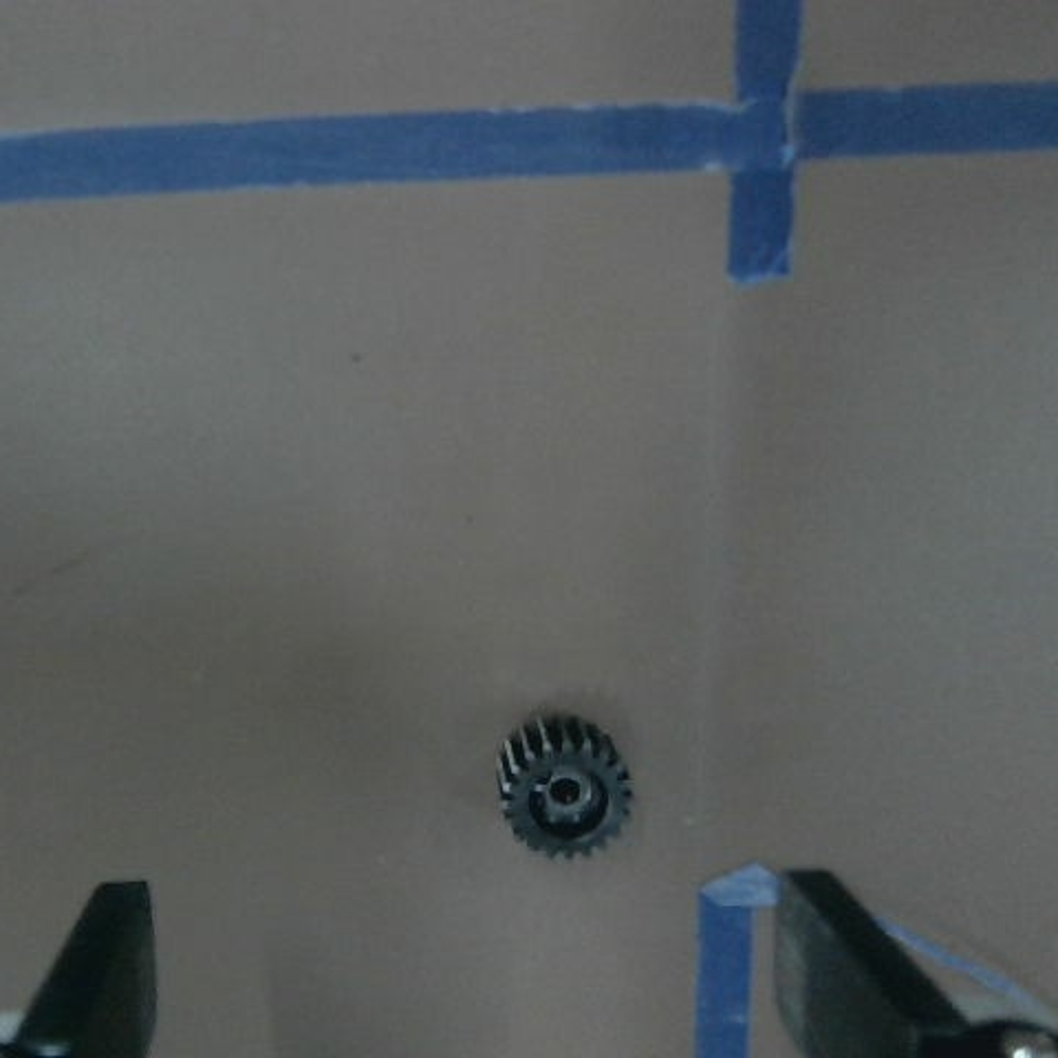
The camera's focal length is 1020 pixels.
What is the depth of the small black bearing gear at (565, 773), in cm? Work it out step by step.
Actual size ~ 2.3 cm
Edge pixels: (565, 717), (565, 854)
Apparent size = 854 - 717 = 137 px
Depth = focal length * actual size / apparent size = 1020 * 2.3 / 137 = 17.1 cm
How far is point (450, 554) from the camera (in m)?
0.17
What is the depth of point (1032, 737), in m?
0.18
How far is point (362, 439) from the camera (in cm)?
16.5
